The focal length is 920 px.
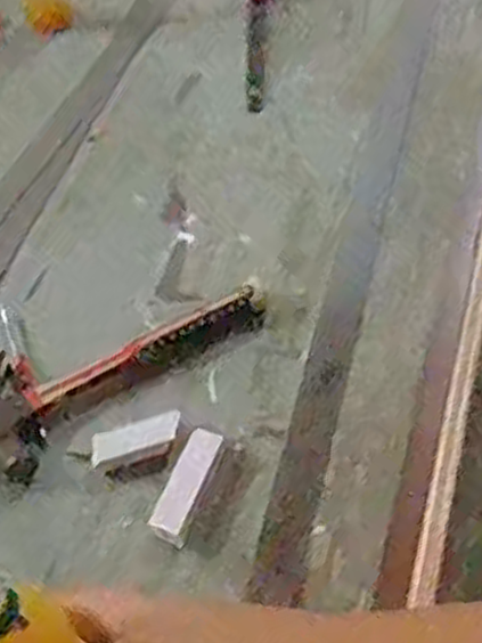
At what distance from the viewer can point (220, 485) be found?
72.0 cm

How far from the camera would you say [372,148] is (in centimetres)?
99.8

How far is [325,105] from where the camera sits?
1.05 m

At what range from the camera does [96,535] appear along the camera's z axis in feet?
2.28

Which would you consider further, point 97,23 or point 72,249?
point 97,23

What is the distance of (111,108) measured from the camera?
106.5 centimetres

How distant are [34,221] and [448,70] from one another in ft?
1.61

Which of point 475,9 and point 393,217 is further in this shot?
point 475,9

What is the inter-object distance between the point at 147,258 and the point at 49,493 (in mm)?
283

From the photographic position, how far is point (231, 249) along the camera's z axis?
911 mm

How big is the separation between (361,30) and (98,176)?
0.38m

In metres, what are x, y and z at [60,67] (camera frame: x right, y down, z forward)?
(-0.211, -0.296, 1.118)

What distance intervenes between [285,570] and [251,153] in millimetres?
494

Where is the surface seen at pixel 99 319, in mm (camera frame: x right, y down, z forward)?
(-131, -1, 858)

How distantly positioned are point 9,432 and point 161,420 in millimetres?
125

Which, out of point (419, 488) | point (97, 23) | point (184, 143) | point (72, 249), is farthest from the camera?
point (97, 23)

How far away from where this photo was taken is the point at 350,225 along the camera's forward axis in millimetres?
922

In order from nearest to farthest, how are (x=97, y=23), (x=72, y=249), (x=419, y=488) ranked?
(x=419, y=488) → (x=72, y=249) → (x=97, y=23)

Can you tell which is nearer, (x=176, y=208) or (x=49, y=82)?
(x=176, y=208)

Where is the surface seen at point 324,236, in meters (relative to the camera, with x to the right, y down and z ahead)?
(0.083, -0.083, 0.916)

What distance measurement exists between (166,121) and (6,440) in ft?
1.48

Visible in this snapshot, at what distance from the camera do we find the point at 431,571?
0.59 meters

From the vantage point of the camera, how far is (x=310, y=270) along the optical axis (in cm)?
87.8
